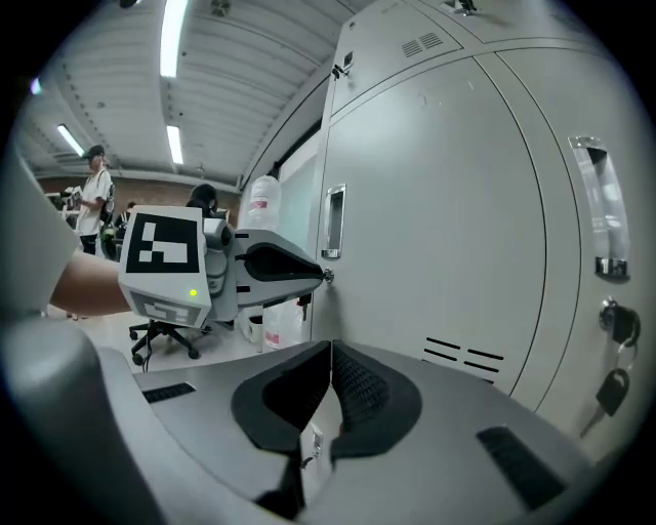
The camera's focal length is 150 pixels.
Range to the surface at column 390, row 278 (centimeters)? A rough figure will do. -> 16
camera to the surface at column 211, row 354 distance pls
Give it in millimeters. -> 830
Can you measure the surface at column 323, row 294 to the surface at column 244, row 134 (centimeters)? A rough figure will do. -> 349
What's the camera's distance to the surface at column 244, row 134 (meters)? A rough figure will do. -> 2.17
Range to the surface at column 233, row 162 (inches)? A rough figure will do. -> 116
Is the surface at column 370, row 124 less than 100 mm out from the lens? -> No
